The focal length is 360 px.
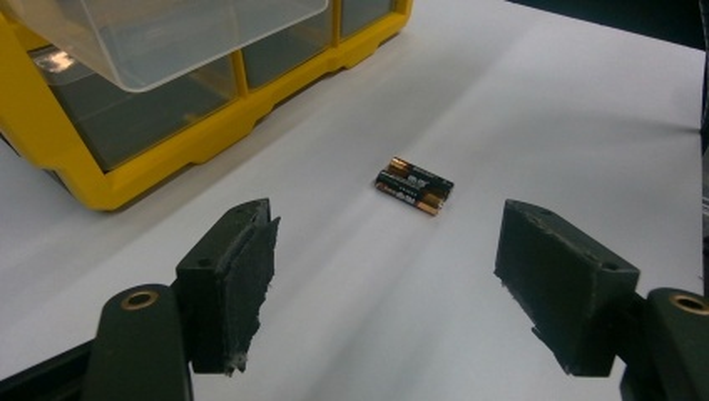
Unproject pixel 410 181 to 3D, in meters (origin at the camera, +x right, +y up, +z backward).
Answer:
(0.042, 0.013, -0.263)

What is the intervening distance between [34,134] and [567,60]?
501 mm

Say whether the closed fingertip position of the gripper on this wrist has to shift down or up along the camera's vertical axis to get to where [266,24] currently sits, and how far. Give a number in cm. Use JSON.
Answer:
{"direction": "up", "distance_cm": 8.6}

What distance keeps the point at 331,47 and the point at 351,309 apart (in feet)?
0.867

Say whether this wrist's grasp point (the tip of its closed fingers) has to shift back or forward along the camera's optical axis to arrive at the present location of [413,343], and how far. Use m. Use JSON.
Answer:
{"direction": "forward", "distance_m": 0.086}

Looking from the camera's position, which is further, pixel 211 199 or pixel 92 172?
pixel 211 199

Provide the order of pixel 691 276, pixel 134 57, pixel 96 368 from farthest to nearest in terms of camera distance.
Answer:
pixel 691 276 > pixel 134 57 > pixel 96 368

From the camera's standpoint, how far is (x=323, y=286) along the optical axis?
217 mm

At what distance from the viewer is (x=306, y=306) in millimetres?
209

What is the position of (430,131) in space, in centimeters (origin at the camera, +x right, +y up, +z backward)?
(6.9, 6.1, -32.3)

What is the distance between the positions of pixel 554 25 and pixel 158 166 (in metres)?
0.528

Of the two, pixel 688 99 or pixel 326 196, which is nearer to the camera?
pixel 326 196

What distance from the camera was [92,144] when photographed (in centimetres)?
20.9

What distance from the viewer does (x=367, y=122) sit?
1.069 feet

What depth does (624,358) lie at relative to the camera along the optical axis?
7.0cm

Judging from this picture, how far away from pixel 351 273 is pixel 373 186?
7.6cm

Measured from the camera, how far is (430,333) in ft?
0.663

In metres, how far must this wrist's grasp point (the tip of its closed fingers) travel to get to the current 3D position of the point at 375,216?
0.142

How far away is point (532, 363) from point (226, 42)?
0.219m

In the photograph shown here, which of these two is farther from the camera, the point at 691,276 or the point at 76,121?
the point at 691,276

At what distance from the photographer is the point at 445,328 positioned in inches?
8.05

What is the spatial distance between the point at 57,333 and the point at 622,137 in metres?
0.450

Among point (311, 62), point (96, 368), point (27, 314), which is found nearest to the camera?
point (96, 368)

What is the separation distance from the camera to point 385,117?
33.3 cm

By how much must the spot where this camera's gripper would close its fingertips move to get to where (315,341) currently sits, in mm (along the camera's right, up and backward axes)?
(-31, -70, -83)

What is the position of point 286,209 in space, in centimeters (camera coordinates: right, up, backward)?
(-4.6, -0.7, -25.5)

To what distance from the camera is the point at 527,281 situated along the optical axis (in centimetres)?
9.0
